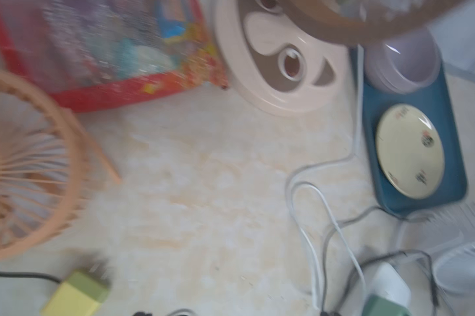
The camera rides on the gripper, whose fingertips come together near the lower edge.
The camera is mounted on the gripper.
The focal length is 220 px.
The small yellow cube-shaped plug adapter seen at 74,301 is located 19 cm from the end effector's fingertips.
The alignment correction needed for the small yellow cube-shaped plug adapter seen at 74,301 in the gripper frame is 14 cm to the left and 10 cm down.
